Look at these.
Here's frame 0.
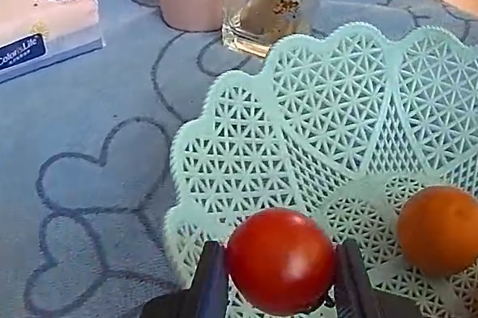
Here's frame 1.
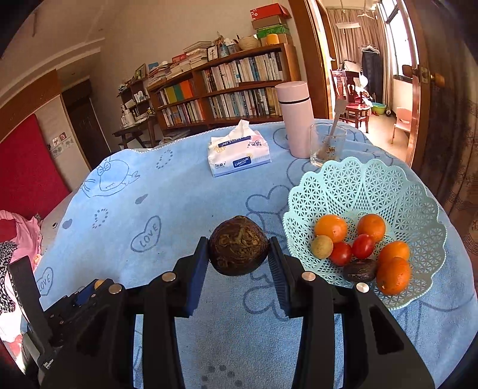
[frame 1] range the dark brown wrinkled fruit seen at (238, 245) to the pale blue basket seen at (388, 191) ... 247 mm
